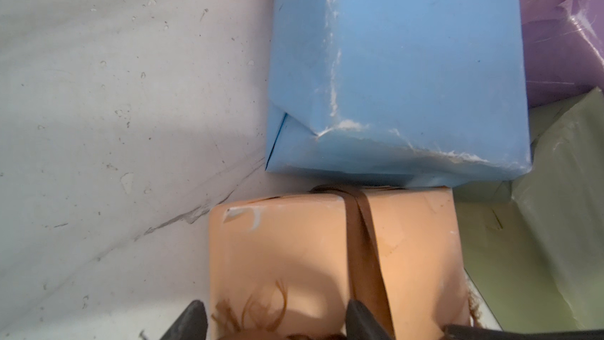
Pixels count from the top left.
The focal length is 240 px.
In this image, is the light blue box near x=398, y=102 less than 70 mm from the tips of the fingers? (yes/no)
no
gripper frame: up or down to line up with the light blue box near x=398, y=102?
up
